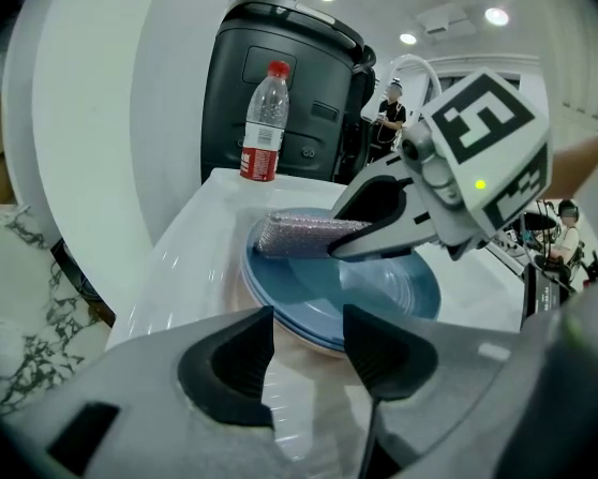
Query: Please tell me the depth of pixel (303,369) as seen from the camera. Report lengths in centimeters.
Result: 11.2
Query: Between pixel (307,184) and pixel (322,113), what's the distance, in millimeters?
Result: 354
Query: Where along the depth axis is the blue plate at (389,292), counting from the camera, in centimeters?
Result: 15.0
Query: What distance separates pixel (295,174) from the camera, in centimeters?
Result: 58.5
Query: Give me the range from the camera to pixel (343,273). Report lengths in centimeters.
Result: 16.0
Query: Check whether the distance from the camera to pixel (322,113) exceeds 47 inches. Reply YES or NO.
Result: NO
